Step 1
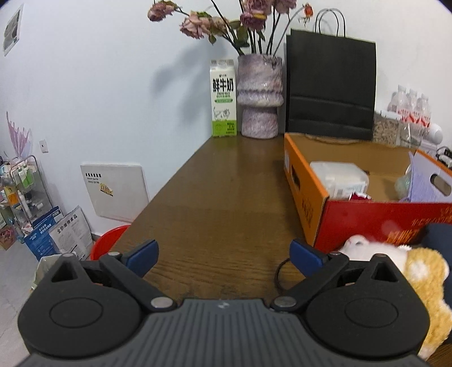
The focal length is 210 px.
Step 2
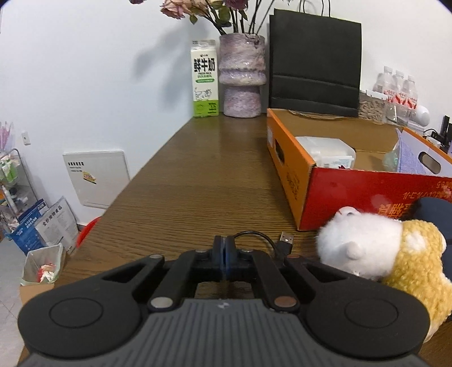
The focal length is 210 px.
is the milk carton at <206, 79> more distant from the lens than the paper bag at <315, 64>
Yes

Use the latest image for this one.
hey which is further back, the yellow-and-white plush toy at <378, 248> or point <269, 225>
point <269, 225>

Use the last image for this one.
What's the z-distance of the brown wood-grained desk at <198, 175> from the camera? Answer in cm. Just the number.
30.1

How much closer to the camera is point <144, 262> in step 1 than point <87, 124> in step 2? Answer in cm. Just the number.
65.3

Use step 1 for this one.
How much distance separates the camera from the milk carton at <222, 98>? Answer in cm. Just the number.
57.0

